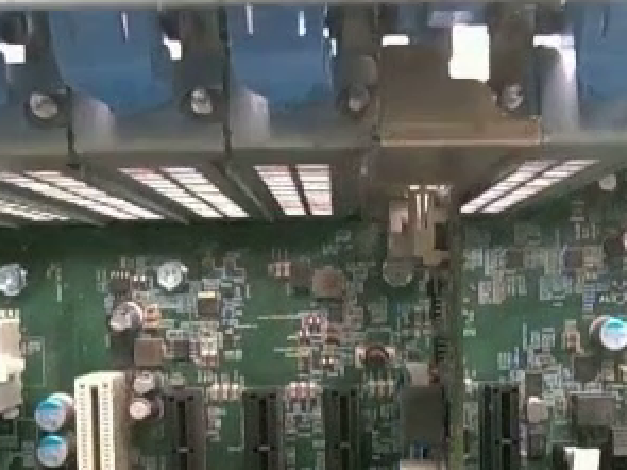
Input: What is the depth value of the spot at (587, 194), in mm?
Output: 218 millimeters
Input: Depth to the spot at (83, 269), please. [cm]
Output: 22.1 centimeters
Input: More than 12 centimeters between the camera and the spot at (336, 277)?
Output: Yes
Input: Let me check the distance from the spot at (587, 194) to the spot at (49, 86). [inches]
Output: 5.9 inches
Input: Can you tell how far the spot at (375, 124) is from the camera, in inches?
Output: 4.4 inches
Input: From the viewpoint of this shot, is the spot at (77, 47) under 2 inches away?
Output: No
